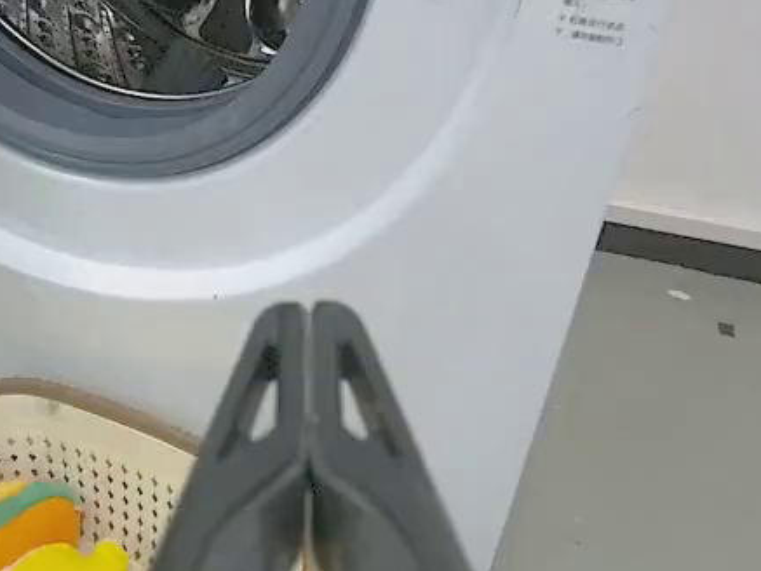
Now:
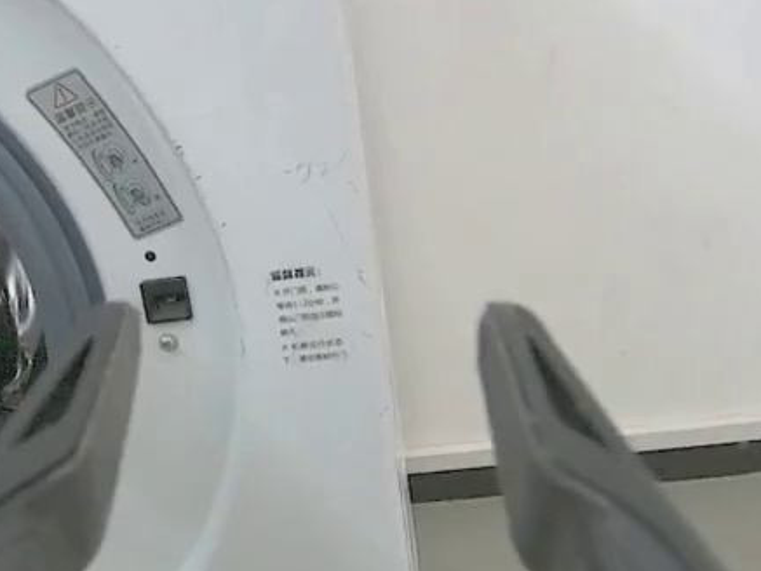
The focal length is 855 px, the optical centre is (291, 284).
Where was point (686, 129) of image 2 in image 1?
out of view
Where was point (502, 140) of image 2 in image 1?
out of view
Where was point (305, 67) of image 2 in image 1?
out of view
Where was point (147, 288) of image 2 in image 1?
out of view
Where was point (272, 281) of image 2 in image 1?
out of view
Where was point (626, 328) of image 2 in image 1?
out of view
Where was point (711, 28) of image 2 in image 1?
out of view
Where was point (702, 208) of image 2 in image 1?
out of view
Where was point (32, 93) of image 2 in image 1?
out of view
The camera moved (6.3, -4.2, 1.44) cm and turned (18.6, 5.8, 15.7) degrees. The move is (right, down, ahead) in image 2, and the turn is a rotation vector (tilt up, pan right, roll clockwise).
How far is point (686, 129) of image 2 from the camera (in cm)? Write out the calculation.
In image 1: out of view, so can't triangulate
Depth: about 81.4 cm
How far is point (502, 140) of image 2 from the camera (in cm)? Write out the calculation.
In image 1: out of view, so can't triangulate
Depth: about 83.1 cm
